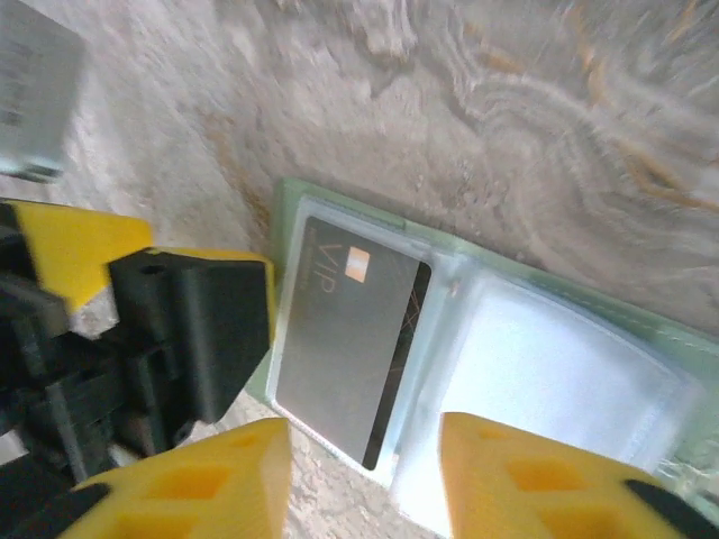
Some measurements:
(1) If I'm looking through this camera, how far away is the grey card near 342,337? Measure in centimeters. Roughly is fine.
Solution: 17 centimeters.
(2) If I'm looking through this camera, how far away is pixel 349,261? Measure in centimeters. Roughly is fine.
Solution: 16 centimeters.
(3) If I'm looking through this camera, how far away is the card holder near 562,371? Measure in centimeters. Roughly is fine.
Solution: 13 centimeters.
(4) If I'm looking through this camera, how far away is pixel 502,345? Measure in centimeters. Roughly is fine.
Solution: 14 centimeters.
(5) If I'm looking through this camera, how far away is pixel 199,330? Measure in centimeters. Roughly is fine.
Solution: 13 centimeters.
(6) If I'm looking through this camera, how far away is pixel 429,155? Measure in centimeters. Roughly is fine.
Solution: 14 centimeters.
